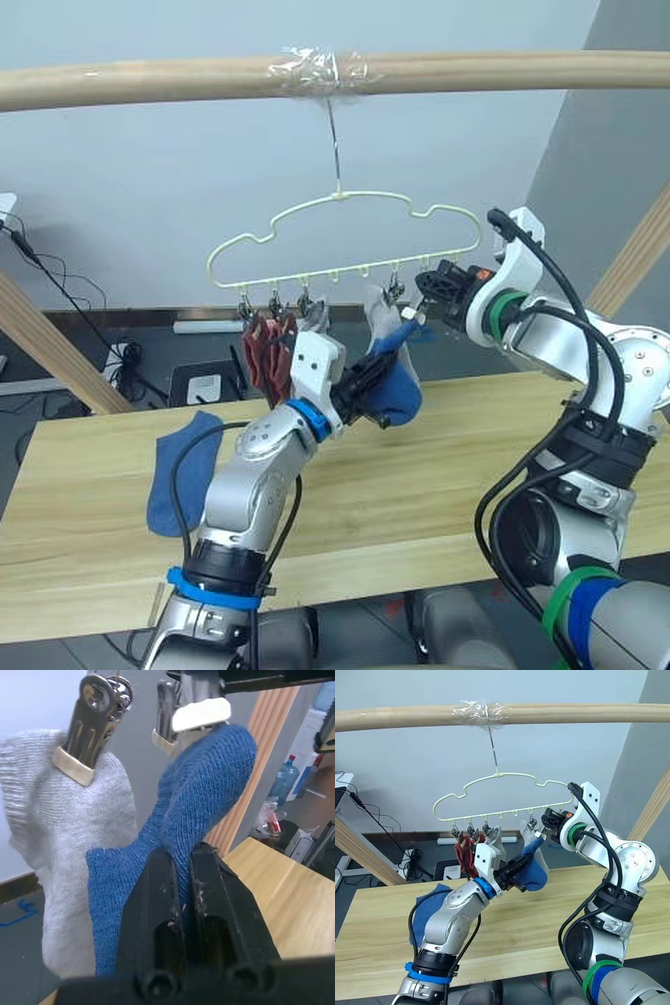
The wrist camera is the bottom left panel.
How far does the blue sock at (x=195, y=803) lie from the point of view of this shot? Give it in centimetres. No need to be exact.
9 centimetres

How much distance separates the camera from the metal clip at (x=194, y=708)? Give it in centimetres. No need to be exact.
12 centimetres

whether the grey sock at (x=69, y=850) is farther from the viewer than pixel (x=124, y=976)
yes

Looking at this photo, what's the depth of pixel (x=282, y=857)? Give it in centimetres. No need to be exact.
51 centimetres

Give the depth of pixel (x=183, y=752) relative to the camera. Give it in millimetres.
120 millimetres

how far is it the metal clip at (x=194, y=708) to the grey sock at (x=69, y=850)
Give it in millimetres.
99 millimetres

